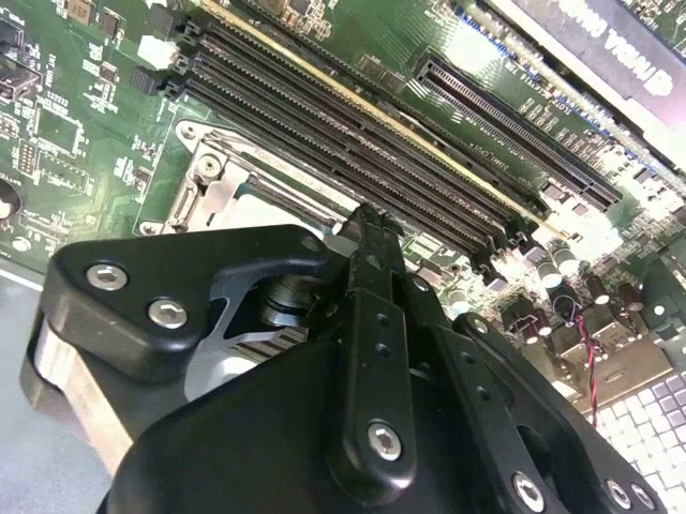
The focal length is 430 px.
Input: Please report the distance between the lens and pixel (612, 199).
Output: 15.4 cm
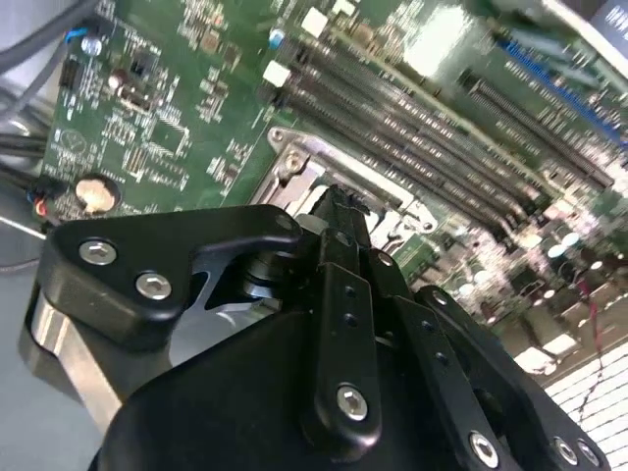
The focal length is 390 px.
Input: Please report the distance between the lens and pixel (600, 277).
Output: 21.6 cm
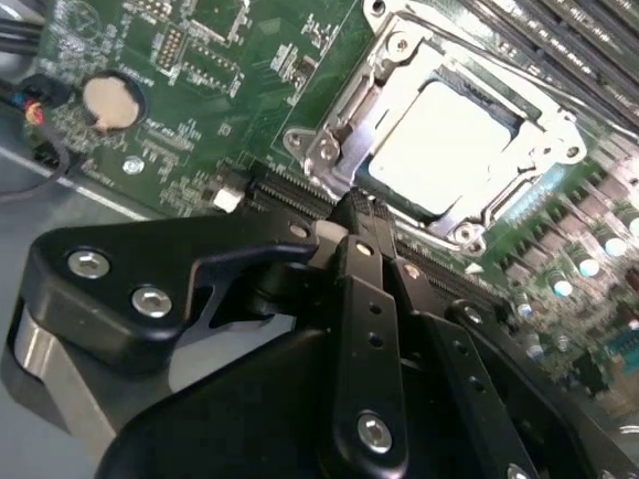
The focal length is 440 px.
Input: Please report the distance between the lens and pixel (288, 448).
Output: 6.2 cm
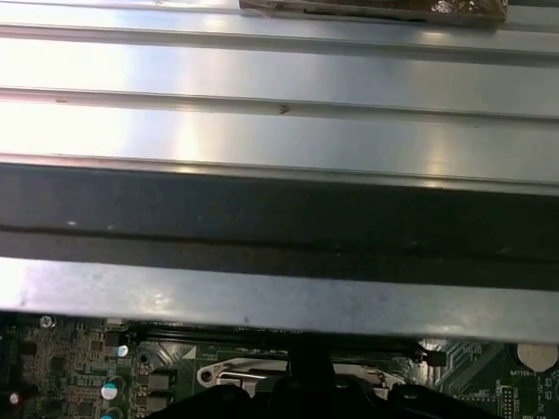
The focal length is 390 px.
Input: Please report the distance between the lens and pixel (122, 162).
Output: 23.0 cm
